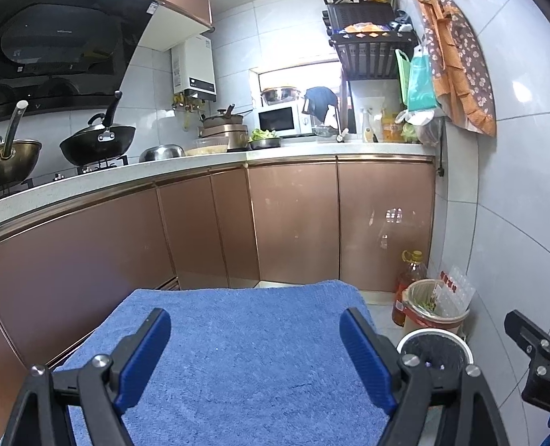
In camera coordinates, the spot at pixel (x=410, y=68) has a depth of 28.3 in.
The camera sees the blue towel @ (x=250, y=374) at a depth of 12.6 in.
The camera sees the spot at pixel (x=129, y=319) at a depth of 18.1 in.
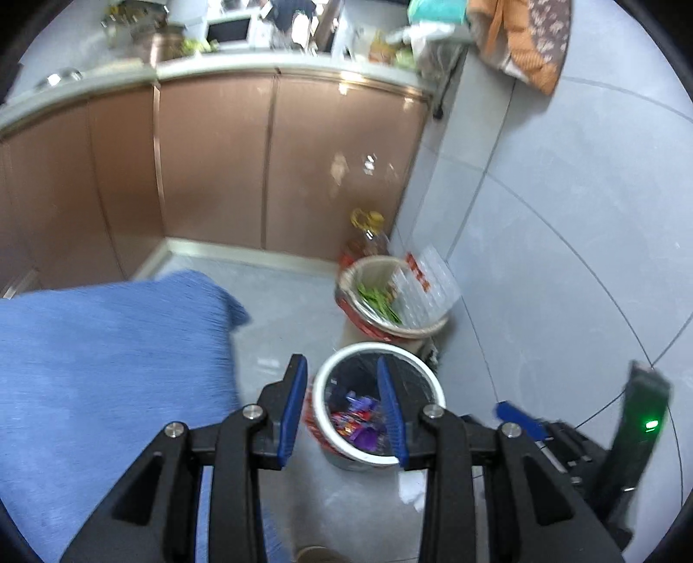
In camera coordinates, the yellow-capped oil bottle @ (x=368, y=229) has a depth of 31.2 in.
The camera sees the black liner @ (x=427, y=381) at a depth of 19.6 in.
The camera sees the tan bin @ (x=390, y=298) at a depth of 28.5 in.
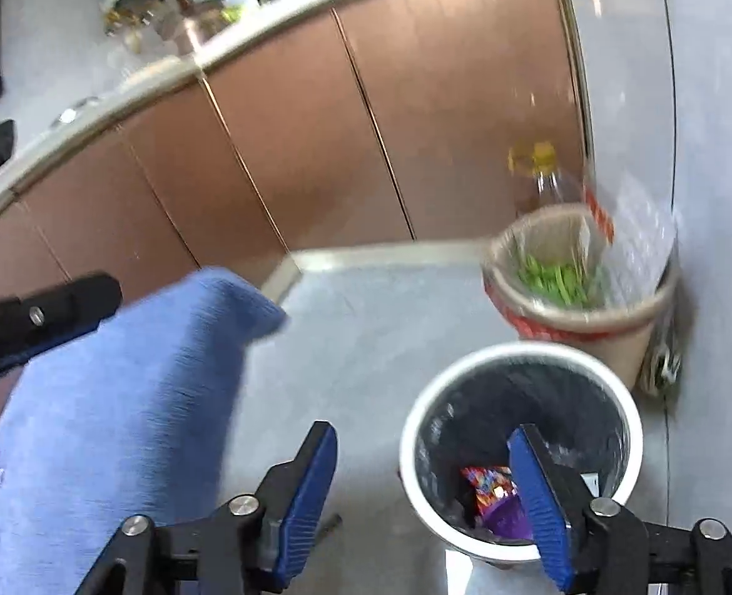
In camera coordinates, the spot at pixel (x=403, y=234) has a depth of 40.3 in.
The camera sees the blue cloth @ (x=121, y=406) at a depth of 10.5 in.
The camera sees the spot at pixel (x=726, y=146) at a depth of 9.6 in.
